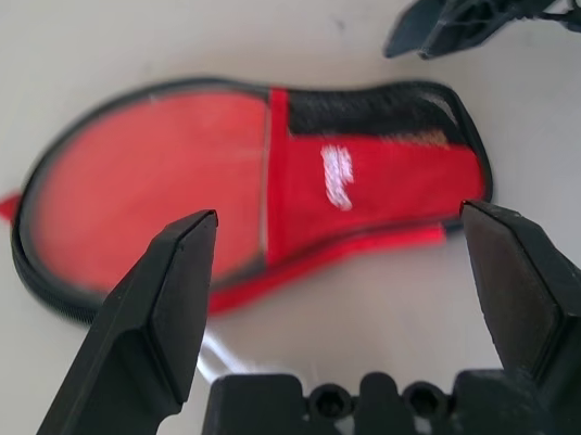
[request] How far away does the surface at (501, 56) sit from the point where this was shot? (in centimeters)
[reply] 33.4cm
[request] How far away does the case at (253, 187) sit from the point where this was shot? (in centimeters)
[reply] 27.2cm
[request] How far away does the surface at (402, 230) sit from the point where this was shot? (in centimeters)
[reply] 23.9cm
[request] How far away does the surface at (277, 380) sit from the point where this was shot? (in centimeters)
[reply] 6.7cm
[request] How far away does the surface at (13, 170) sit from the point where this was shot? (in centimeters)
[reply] 31.0cm
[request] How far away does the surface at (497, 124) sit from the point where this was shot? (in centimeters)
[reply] 29.5cm
